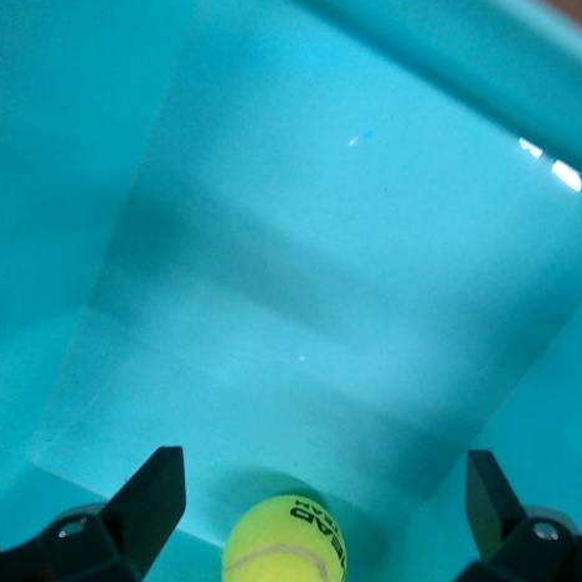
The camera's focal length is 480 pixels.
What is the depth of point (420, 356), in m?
0.244
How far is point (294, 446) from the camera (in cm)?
26.7
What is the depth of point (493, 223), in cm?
21.9
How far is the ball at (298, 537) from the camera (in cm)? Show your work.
True span ≈ 6.0 cm
Edges: (228, 537), (343, 537)
Span in pixels = 343 - 228 = 115 px
Depth = focal length × true span / span in pixels = 480 × 6.0 / 115 = 25.0 cm
